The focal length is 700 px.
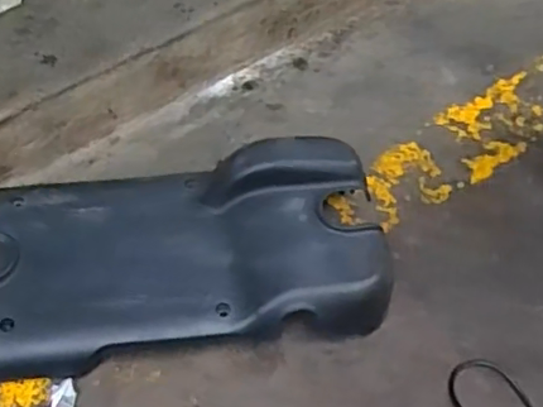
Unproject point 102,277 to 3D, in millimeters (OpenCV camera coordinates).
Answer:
(-204, 90, 835)

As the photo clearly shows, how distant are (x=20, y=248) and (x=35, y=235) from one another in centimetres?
2.5

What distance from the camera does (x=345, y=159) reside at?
33.97 inches

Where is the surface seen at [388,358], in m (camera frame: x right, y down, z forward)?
(0.126, 0.171, 0.830)

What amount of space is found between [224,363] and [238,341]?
0.03 meters

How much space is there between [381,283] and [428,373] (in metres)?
0.11

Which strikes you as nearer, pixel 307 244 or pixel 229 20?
pixel 307 244

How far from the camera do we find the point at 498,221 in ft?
3.21

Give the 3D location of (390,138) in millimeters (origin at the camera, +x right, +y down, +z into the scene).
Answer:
(166, -95, 1039)

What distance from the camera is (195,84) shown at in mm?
1062

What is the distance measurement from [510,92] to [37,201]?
2.356ft

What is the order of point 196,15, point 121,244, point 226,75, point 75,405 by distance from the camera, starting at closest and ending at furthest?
point 75,405, point 121,244, point 196,15, point 226,75

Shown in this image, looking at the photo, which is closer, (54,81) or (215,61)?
(54,81)

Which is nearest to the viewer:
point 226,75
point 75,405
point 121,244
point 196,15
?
point 75,405

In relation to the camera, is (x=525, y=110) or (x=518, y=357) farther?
(x=525, y=110)

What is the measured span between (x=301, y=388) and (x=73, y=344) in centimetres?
26.1

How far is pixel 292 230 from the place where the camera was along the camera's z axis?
2.740 ft

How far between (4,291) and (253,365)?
30.4cm

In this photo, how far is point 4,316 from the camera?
2.581ft

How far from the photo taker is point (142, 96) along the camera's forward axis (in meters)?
1.00

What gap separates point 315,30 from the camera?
45.54 inches

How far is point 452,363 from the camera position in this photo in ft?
2.74
